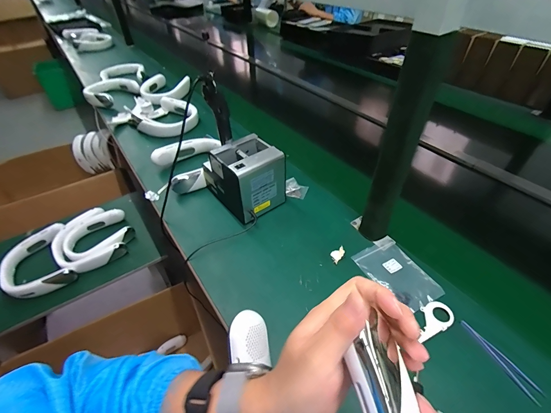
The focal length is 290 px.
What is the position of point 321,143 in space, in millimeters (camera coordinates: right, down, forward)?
(431, -597, 2707)

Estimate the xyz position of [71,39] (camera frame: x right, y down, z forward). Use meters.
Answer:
(-1.236, -1.008, 1.733)

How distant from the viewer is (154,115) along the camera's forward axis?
110.0cm

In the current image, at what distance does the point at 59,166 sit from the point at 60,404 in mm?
1696

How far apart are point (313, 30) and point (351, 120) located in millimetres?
981

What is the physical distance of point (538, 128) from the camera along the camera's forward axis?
42.23 inches

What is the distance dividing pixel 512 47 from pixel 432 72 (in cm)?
104.2

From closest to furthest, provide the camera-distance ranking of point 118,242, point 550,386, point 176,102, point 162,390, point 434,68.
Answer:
point 162,390 < point 434,68 < point 550,386 < point 118,242 < point 176,102

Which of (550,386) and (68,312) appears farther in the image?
(68,312)

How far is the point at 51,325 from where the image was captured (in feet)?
3.721

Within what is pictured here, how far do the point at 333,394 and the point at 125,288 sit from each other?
126.9 cm

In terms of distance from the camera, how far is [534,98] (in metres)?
1.046

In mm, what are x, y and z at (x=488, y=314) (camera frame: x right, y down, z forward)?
(515, 261, 689)

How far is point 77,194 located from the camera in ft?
4.492

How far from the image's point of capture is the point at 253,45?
2.454 m

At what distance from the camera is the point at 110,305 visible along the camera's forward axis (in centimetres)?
121.5

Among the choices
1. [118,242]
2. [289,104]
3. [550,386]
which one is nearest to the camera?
[550,386]

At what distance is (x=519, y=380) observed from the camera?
43.9cm

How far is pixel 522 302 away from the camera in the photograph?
2.132 ft

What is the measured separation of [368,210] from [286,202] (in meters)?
0.224

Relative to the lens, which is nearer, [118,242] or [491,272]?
[491,272]

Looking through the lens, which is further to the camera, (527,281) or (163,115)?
(163,115)

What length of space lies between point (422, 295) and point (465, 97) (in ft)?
3.177
